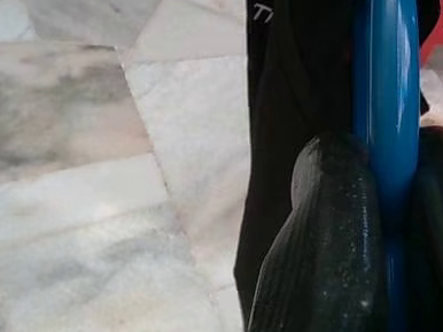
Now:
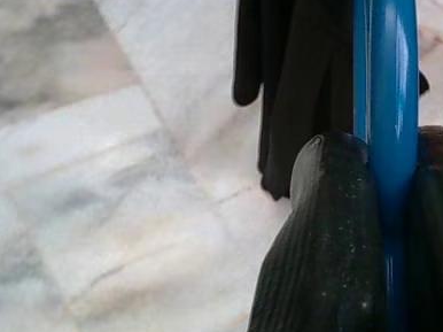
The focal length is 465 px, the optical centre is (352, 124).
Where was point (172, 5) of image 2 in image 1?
[198, 77]
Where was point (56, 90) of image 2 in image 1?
[66, 150]
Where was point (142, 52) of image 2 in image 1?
[161, 121]
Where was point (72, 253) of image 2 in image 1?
out of view
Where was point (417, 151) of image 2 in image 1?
on the gripper
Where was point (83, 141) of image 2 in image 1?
[83, 207]
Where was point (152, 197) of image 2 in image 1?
[145, 275]
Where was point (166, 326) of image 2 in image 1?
out of view
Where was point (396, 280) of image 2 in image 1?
on the gripper
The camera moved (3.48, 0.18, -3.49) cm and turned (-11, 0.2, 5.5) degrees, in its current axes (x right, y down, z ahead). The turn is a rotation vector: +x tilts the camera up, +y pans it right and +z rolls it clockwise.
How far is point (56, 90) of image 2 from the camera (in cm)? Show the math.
Match in image 1: (66, 150)
Lens distortion: small
Corrected for the turn = (66, 150) rotated by (11, -0.2, -5.5) degrees = (63, 88)
Disparity in x = 63 − 56 = 7 px, too small to triangulate
Estimated depth ≈ 89.5 cm
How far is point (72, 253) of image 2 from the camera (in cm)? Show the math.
Match in image 1: out of view, so can't triangulate
Estimated depth ≈ 78.4 cm
